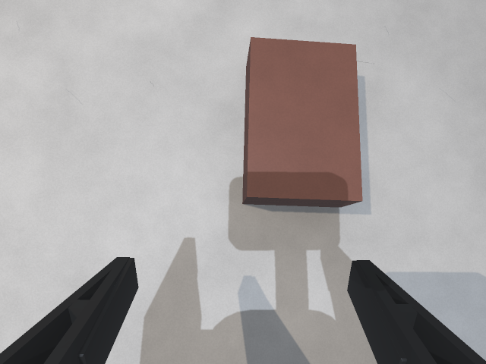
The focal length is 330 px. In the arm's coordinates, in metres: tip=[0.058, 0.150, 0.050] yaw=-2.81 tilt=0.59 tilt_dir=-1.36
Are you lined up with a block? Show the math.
Block: at (301, 124)
Spot straight below the gripper: (232, 260)
Error right in the picture ≈ 0.033 m
Error up in the picture ≈ 0.067 m
Picture right, in the arm's axes = (cos(yaw), sin(yaw)) = (cos(-2.81), sin(-2.81)) = (-0.946, -0.326)
Picture up, in the arm's axes = (-sin(yaw), cos(yaw)) = (0.326, -0.946)
Move = error right × picture right + error up × picture up = 0.033 × (-0.946, -0.326) + 0.067 × (0.326, -0.946) = (-0.009, -0.074) m
New position = tip + move = (0.058, 0.150) + (-0.009, -0.074) = (0.049, 0.076) m
Distance to move = √((-0.009)² + (-0.074)²) = 0.075 m
Lined up (within 0.02 m)? 0.075 ≥ 0.02, so no
